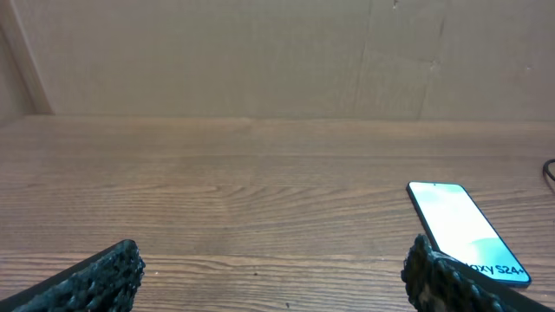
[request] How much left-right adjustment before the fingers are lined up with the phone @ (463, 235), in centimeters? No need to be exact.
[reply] right 21
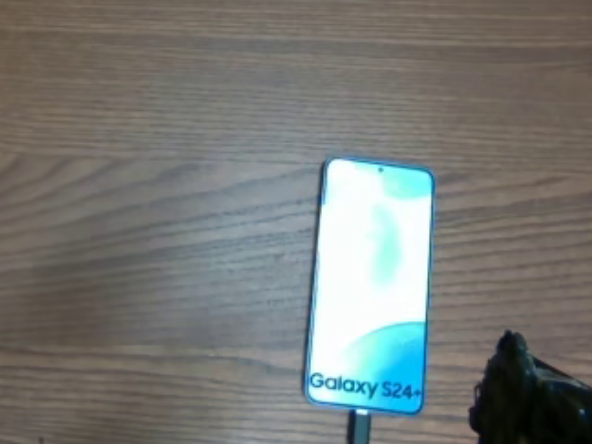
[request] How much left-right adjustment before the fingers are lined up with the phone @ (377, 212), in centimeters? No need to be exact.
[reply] right 11
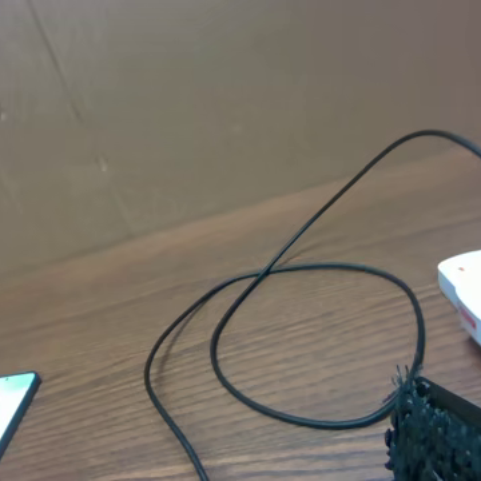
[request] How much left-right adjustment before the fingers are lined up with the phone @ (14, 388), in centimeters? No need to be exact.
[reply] left 18
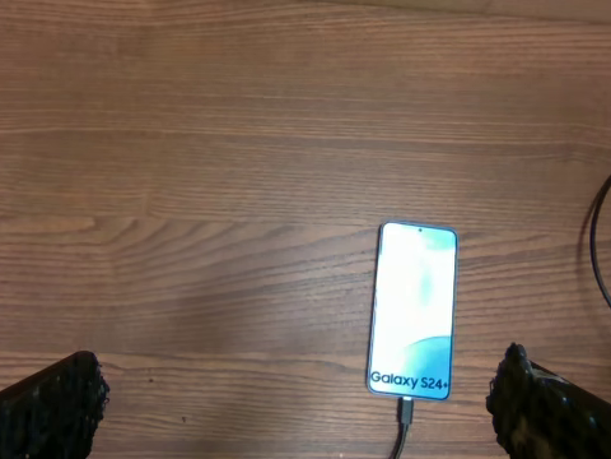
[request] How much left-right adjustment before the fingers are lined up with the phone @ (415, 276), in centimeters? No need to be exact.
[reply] right 10
